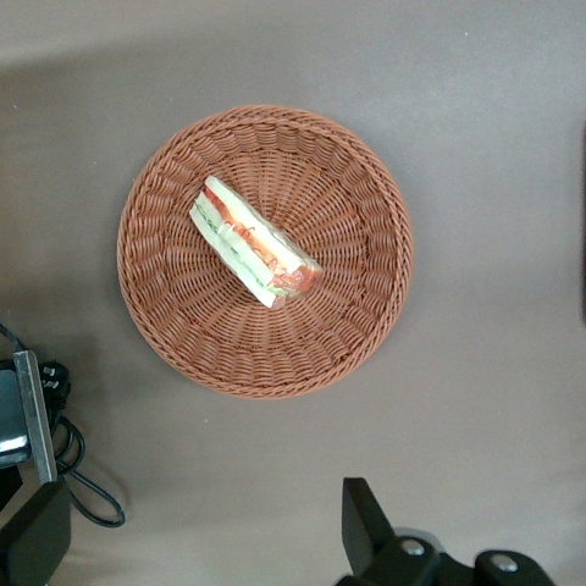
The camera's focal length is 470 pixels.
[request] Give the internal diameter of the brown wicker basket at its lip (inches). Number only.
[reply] 10.8
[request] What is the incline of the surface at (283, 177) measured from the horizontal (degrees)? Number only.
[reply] 7
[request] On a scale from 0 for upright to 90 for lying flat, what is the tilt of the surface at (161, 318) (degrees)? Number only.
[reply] 28
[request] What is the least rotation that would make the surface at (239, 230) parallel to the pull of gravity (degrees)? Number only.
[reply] 49
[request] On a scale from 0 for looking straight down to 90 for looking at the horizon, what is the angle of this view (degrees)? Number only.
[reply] 14
